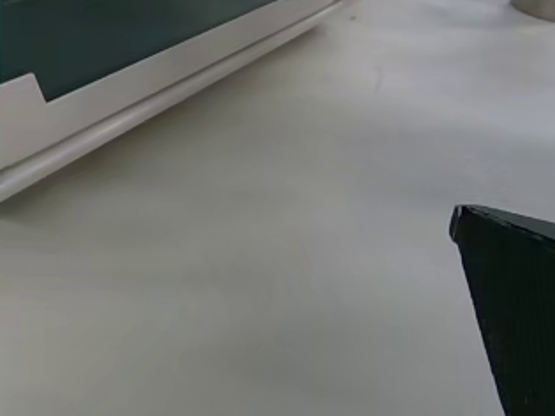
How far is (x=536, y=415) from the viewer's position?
3.36 inches

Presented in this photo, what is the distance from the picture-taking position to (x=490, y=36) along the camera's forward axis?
48.2cm

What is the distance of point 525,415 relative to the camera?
8.7 cm

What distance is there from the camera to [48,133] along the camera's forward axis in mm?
214

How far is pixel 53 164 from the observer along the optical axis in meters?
0.22

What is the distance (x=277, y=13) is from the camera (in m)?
0.33

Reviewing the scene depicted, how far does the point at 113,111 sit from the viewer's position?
0.790 ft

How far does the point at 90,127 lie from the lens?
0.23 meters
